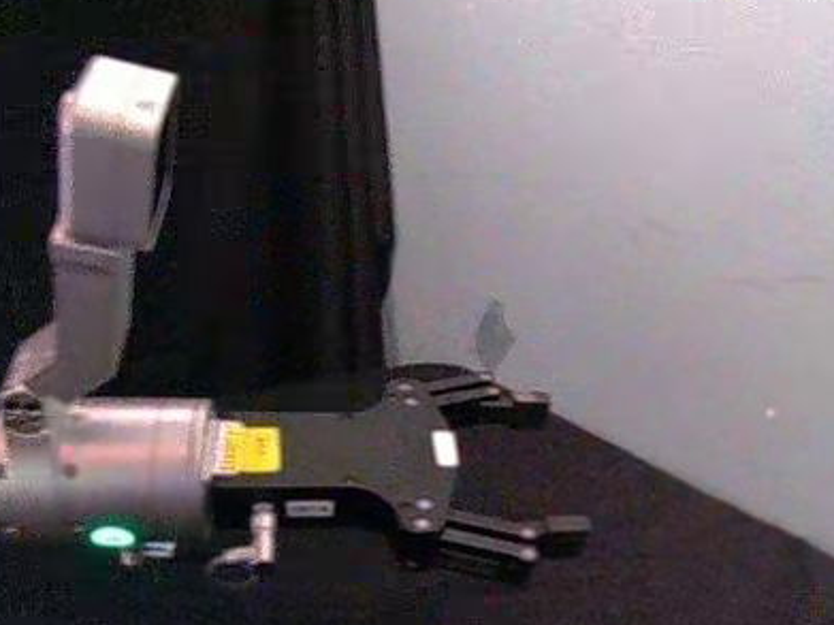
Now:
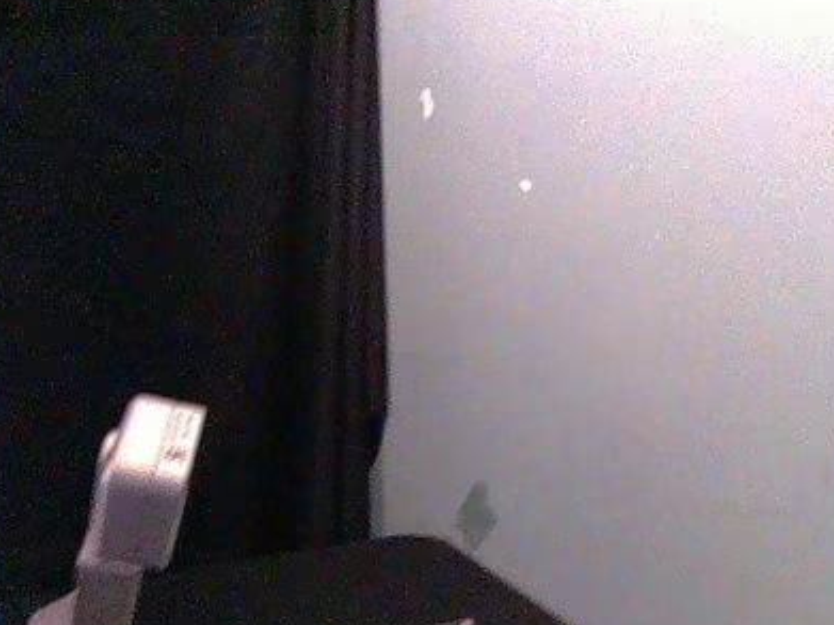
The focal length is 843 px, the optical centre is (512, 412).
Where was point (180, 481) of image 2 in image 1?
[151, 132]
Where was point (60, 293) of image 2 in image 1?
[42, 121]
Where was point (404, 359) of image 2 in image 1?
[409, 183]
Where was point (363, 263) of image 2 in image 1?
[359, 81]
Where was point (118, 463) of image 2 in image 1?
[79, 112]
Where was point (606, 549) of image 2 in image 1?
[629, 348]
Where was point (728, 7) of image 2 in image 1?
out of view
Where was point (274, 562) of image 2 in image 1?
[288, 391]
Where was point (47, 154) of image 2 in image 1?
out of view
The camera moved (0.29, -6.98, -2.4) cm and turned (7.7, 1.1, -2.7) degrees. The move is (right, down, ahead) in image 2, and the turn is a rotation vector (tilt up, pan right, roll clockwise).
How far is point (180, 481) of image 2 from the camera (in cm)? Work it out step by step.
Same point in image 1: (151, 132)
Lens distortion: small
Without the rotation = (151, 132) rotated by (-7.7, -1.1, 2.7) degrees = (156, 235)
Disparity in y = 235 - 481 = -246 px
Pixels from centre = 235 - 412 = -177 px
Depth = (focal length · move down - pixels from centre · move ahead) / disparity = (843 · (-6.98) - (-177) · (-2.4)) / (-246) = (-5884.14 - 424.8) / (-246) = -6308.94 / (-246) = 25.6 cm
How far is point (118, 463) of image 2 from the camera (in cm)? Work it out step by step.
Same point in image 1: (79, 112)
Lens distortion: small
Without the rotation = (79, 112) rotated by (-7.7, -1.1, 2.7) degrees = (87, 213)
Disparity in y = 213 - 463 = -250 px
Pixels from centre = 213 - 412 = -199 px
Depth = (focal length · move down - pixels from centre · move ahead) / disparity = (843 · (-6.98) - (-199) · (-2.4)) / (-250) = (-5884.14 - 477.6) / (-250) = -6361.74 / (-250) = 25.4 cm
